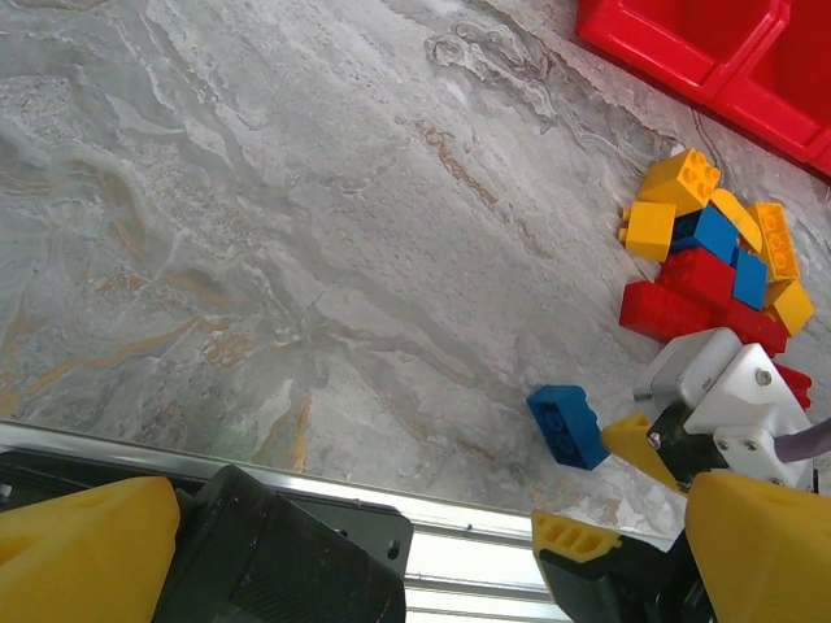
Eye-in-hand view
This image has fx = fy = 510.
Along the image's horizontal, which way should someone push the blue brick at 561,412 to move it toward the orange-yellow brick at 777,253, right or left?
right

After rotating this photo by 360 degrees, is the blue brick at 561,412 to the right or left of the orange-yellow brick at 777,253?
left

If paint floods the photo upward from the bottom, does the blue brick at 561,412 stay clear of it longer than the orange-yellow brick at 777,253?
no

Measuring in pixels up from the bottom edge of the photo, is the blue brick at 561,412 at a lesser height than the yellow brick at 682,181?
yes

